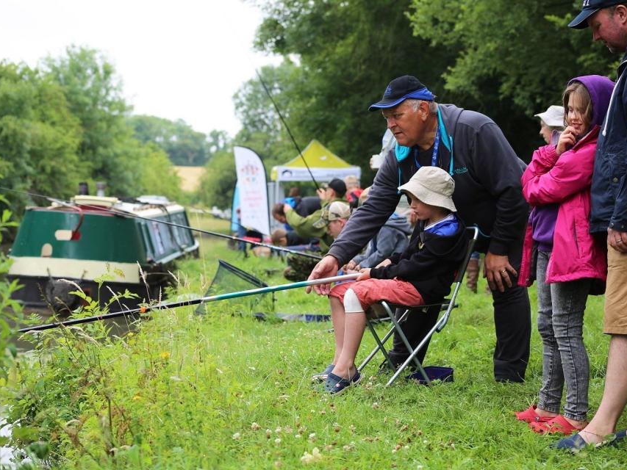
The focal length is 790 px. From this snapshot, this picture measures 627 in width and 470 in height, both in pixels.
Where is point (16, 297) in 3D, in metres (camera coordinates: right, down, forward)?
(-5.58, 1.18, 14.82)

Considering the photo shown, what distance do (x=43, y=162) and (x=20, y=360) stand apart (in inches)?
1577

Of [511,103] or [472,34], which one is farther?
[511,103]

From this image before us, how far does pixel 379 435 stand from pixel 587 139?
182 centimetres

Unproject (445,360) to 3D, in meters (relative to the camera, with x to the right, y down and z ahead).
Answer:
(0.98, 0.94, 5.87)

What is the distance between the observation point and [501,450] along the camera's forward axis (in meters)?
3.79

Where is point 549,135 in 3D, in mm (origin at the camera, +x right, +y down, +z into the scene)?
(1684, -711, 5624)

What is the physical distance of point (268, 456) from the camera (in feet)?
12.2

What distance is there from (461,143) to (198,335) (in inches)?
79.5

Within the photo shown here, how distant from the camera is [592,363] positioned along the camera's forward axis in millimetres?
5386

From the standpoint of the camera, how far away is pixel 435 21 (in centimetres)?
1987

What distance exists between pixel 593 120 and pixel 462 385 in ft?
6.11

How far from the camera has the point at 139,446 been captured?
371 cm

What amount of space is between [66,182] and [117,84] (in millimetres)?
18240

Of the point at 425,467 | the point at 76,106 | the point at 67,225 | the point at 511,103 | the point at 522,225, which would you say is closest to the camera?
the point at 425,467

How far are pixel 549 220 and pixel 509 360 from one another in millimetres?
1341

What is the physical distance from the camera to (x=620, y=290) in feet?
11.8

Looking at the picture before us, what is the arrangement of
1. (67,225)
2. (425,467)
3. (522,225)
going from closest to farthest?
(425,467) < (522,225) < (67,225)

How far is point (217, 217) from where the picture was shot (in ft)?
29.4

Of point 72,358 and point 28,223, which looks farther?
point 28,223

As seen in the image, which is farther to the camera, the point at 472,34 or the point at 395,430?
the point at 472,34

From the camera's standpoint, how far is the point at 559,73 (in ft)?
49.6

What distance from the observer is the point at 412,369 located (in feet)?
17.9
